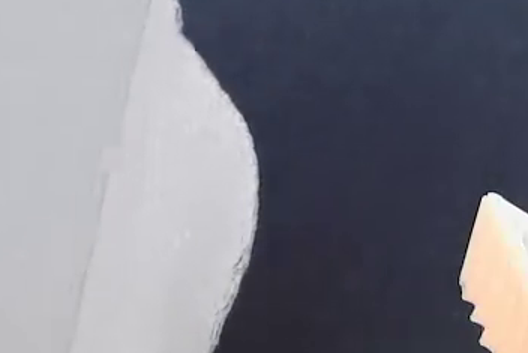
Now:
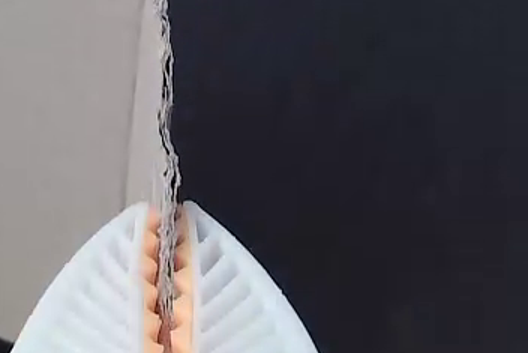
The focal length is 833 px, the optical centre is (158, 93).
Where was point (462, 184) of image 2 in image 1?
[361, 281]
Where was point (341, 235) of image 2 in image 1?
[250, 326]
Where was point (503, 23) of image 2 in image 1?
[399, 142]
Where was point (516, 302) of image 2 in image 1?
out of view
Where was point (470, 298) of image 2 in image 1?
out of view
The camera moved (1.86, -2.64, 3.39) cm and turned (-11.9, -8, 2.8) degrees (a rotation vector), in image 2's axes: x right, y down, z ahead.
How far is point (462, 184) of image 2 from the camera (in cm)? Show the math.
In image 1: (361, 281)
Lens distortion: too large to triangulate
Estimated depth ≈ 26.5 cm
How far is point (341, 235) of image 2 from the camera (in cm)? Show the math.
In image 1: (250, 326)
Lens distortion: too large to triangulate
Estimated depth ≈ 27.5 cm
